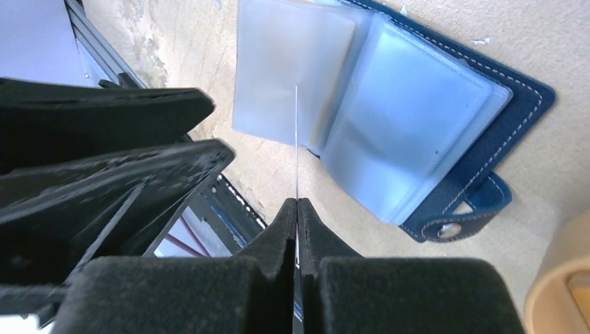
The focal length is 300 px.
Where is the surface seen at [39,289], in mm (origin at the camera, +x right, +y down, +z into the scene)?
(-92, 41, 105)

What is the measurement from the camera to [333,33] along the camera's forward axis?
0.143m

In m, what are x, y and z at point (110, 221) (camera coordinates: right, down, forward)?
(-0.072, 0.019, 0.113)

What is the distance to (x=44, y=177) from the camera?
9.5 cm

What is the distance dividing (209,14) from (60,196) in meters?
0.198

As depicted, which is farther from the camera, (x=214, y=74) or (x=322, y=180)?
(x=214, y=74)

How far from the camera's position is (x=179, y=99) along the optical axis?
0.135 metres

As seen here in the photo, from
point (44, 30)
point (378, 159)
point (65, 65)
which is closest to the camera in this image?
point (378, 159)

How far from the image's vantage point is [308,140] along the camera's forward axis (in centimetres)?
19.0

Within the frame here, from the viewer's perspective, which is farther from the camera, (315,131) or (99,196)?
(315,131)

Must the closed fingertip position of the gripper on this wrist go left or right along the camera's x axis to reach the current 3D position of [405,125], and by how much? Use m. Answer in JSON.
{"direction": "right", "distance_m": 0.052}

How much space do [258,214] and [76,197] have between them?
22.5 centimetres

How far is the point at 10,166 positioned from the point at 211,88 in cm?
18.0

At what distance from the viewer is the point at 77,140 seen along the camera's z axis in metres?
0.128

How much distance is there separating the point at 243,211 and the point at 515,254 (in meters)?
0.253

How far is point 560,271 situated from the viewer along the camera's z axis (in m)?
0.092

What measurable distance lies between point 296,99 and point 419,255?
0.395ft

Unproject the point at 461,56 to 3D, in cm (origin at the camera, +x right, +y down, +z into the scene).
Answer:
(6.6, -4.7, 12.3)

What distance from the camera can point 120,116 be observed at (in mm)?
129

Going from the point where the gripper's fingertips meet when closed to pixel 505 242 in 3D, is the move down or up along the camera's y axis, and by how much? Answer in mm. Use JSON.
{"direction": "down", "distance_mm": 19}

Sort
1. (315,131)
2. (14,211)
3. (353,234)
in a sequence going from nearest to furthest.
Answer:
(14,211), (315,131), (353,234)

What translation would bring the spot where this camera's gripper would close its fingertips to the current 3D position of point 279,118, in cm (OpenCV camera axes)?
(-1.1, -4.7, 3.3)

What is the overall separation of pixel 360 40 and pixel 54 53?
0.623 m

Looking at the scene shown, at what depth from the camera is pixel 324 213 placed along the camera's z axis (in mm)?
238

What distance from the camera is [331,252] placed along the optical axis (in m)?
0.082

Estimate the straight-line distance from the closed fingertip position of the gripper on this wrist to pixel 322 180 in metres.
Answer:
0.077

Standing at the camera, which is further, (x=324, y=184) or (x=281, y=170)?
(x=281, y=170)
